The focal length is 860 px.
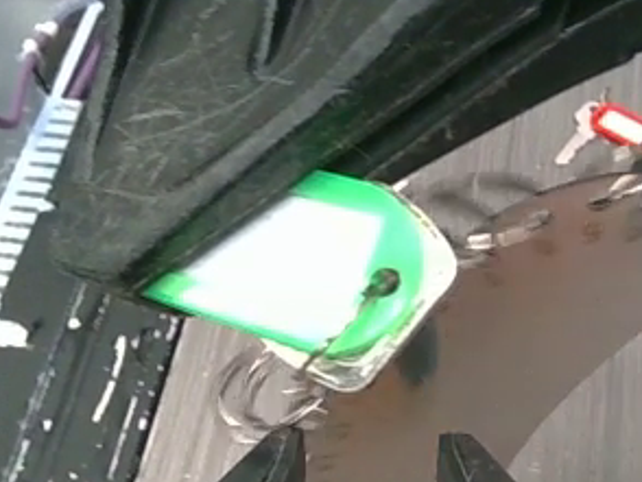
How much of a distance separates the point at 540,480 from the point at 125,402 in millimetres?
216

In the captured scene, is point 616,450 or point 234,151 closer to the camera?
point 234,151

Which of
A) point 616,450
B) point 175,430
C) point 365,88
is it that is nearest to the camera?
point 365,88

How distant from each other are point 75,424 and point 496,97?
381 mm

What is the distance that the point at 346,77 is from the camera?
10.1cm

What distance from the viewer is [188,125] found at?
11.0 centimetres

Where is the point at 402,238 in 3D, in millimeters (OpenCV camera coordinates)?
(10, 0, 102)

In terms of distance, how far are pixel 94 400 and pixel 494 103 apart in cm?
37.9

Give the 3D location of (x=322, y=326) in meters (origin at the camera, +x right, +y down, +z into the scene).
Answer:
(0.000, 0.010, 0.102)

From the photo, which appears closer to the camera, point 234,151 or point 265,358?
point 234,151

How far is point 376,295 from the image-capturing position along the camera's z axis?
0.101 m

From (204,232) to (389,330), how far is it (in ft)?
0.087

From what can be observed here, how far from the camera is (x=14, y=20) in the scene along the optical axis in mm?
613

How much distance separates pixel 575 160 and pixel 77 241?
437 millimetres

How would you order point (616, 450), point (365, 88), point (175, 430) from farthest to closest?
point (175, 430)
point (616, 450)
point (365, 88)

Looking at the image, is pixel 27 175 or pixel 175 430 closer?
pixel 175 430

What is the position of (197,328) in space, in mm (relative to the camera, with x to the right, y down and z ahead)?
(-66, 48, 468)

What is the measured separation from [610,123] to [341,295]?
45.1 centimetres

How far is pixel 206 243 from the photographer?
111 mm

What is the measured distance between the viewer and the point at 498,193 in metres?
0.498

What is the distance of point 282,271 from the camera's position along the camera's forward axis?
10.6 cm

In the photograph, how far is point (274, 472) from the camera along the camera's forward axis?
0.119m

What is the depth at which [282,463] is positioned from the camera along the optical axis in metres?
0.123
